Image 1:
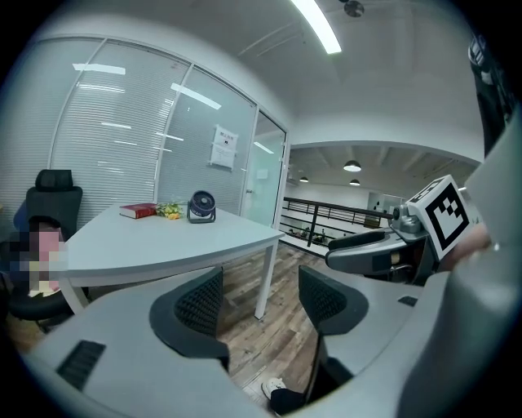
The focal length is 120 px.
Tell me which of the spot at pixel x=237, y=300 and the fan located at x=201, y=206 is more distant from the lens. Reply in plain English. It's the spot at pixel x=237, y=300.
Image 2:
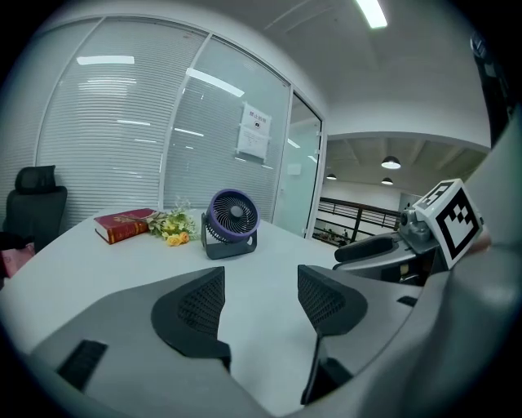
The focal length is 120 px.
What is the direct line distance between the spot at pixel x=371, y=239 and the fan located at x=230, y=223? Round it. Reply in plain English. roughly 12 in
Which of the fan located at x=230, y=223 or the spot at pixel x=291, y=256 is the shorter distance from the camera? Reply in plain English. Should be the fan located at x=230, y=223.
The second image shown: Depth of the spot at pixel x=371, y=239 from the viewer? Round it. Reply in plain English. Looks like 6 in.
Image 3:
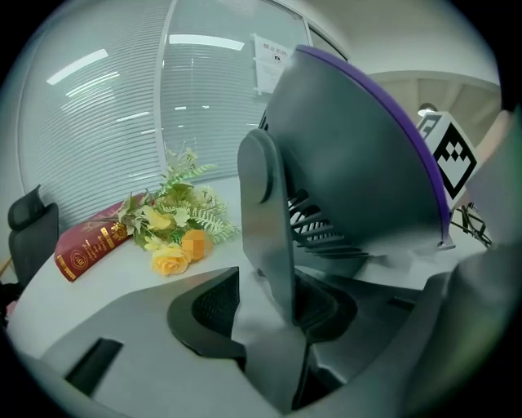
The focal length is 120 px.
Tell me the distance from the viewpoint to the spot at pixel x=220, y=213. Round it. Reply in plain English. 7 in or so.
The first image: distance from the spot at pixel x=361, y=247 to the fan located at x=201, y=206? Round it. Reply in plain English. Approximately 29 in.
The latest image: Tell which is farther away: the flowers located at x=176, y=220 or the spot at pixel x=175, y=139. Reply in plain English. Probably the spot at pixel x=175, y=139.
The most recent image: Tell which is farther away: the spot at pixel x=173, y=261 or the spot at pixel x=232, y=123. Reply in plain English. the spot at pixel x=232, y=123
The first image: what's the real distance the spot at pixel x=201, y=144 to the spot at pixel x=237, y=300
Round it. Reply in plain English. Just about 65 in.
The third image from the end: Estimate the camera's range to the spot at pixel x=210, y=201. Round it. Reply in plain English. About 29 in.
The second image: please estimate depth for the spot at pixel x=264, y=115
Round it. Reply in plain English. About 42 in.
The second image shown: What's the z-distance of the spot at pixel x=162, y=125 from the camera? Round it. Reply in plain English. Estimated at 23 in.
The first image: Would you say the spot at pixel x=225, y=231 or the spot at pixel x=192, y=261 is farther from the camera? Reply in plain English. The spot at pixel x=225, y=231.
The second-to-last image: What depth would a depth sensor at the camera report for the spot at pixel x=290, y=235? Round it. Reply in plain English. Roughly 23 in.
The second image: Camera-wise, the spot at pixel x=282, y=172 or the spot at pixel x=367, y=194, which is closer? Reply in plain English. The spot at pixel x=282, y=172 is the nearer one.
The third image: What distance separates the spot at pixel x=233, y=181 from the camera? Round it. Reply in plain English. 21 in from the camera.
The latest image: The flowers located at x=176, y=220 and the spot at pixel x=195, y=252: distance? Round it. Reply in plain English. Looks like 2 in.
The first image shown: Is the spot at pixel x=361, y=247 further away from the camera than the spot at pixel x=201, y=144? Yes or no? No
